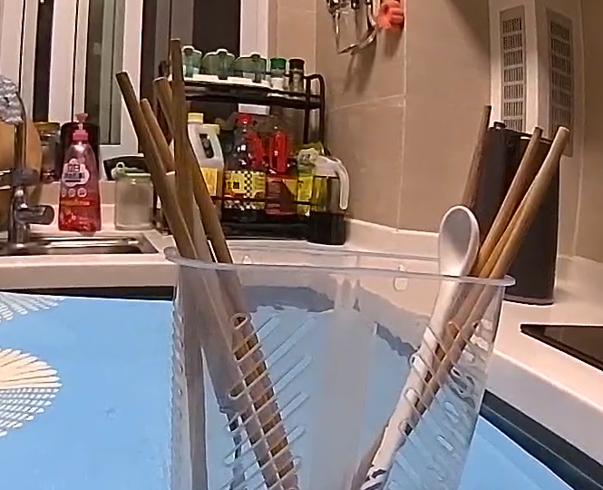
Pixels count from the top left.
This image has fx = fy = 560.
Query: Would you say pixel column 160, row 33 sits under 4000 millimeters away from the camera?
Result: yes
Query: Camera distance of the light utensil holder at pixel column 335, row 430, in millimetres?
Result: 226 millimeters
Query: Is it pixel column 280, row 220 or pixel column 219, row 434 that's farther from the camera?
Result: pixel column 280, row 220
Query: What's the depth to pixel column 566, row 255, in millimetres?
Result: 1080 millimeters
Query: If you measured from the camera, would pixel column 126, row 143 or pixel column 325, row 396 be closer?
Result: pixel column 325, row 396
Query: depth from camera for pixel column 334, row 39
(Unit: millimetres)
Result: 1331 millimeters
